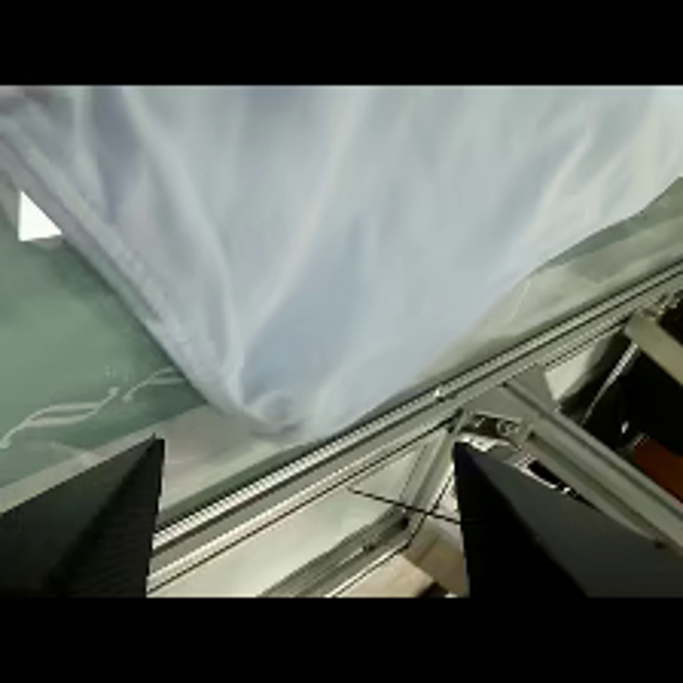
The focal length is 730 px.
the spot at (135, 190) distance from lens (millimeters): 159
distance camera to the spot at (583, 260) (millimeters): 400
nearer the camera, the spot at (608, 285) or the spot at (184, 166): spot at (184, 166)
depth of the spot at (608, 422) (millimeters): 608
